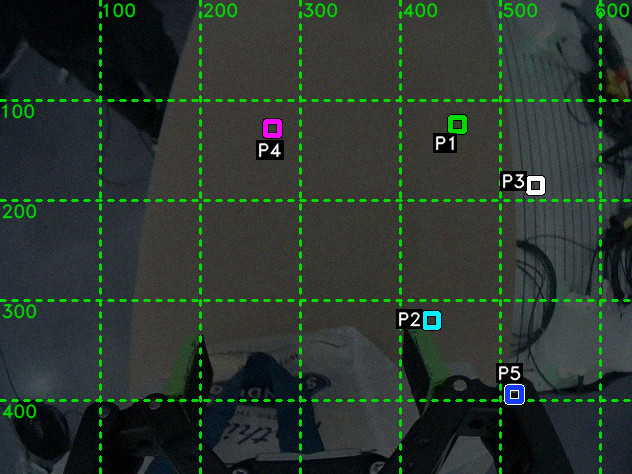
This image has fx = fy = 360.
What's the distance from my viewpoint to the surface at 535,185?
Approximately 617 mm.

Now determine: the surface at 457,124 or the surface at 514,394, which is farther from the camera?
The surface at 457,124.

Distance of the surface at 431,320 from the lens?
Approximately 511 mm.

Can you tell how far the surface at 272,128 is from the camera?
Approximately 537 mm.

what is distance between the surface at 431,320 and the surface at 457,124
Approximately 329 mm.

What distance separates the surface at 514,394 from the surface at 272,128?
Approximately 525 mm.

